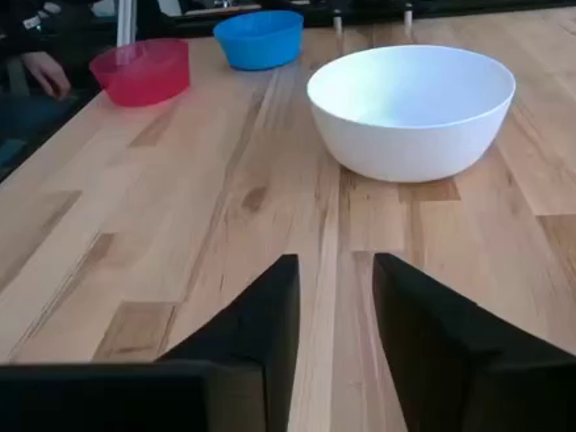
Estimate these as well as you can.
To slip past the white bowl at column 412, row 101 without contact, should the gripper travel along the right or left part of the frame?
Left.
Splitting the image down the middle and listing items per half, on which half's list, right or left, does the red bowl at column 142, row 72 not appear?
Right.
